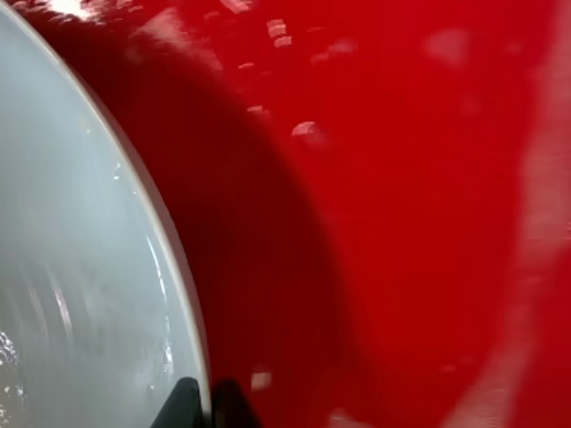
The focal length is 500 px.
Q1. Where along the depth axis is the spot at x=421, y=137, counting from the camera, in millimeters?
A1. 100 millimeters

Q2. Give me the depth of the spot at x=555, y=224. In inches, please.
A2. 3.9 inches

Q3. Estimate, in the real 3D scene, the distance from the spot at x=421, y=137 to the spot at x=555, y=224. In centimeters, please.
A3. 2.8 centimeters

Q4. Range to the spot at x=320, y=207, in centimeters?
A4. 10.4 centimeters

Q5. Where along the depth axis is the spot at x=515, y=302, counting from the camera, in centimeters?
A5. 10.2 centimeters

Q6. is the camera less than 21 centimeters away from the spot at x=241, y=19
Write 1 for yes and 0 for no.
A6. 1

